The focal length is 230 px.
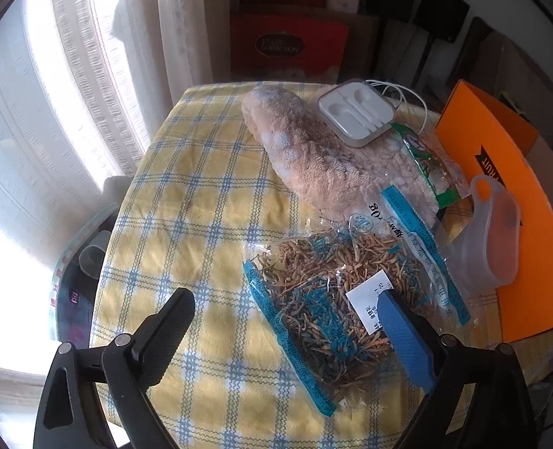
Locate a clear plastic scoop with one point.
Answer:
(493,228)

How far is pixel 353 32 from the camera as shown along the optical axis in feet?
1.52

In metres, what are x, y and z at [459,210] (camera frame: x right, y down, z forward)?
(0.191, -0.015, 0.191)

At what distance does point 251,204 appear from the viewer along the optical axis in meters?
0.18

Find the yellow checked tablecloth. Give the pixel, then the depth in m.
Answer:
(192, 193), 0.188 m

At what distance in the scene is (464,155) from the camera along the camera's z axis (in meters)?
0.18

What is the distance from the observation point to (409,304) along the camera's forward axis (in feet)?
0.38

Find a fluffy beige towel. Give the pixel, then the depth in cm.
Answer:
(318, 155), 15.7 cm

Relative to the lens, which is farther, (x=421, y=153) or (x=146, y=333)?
(x=421, y=153)

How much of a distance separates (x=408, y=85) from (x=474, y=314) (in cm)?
109.5

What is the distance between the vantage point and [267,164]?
0.20 meters

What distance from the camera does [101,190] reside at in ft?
1.10

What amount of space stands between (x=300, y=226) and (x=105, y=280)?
0.16 m

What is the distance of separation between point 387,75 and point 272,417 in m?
1.19

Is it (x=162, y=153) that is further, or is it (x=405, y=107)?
(x=405, y=107)

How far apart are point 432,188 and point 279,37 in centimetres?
52.7

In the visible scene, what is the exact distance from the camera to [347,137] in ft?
0.61

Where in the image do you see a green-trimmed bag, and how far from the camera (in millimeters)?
(431, 159), 163 millimeters

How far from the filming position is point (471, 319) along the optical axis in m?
0.13

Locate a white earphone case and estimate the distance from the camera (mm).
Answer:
[354,110], 189 mm

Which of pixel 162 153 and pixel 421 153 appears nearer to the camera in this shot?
pixel 421 153

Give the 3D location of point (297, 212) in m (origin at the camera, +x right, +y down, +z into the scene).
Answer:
(0.016, -0.009, 0.180)
